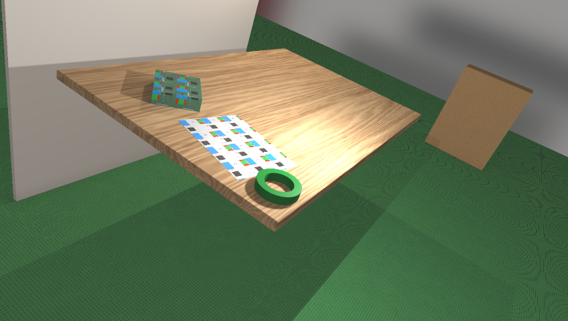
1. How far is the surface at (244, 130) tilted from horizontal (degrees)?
0
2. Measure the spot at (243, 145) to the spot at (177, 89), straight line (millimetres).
276
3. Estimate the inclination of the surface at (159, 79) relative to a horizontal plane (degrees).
0
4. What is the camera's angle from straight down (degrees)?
61
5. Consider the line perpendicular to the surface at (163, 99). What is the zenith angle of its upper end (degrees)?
90
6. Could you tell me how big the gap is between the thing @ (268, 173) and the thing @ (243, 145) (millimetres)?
7
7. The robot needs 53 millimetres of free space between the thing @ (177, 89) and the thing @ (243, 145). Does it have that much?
No
